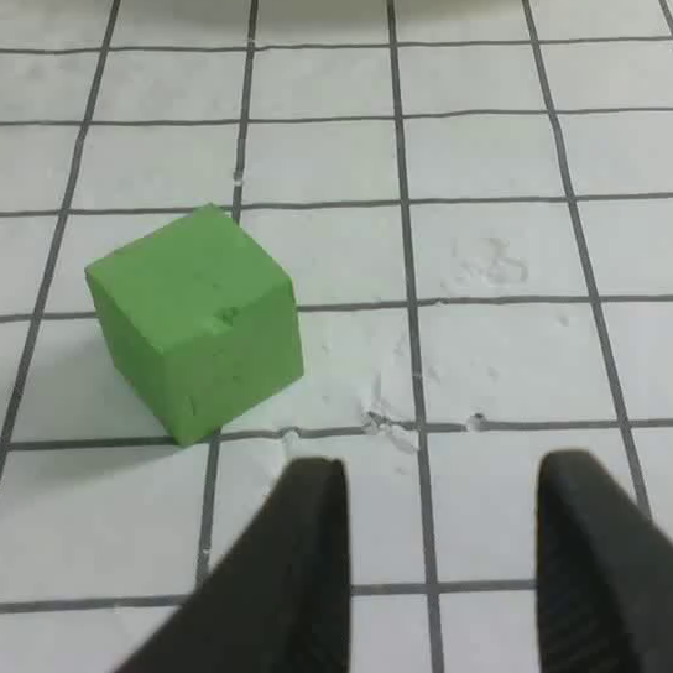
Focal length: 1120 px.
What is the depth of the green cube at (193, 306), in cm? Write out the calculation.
Real size ≈ 4.7 cm
Opposite edges: (147, 235), (256, 405)
Size in the image = sqrt((256 - 147)^2 + (405 - 235)^2) = 202 px
Distance = focal length * real size / size in the image = 1120 * 4.7 / 202 = 26.1 cm
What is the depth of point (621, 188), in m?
0.322
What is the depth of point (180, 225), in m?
0.260
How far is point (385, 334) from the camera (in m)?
0.283
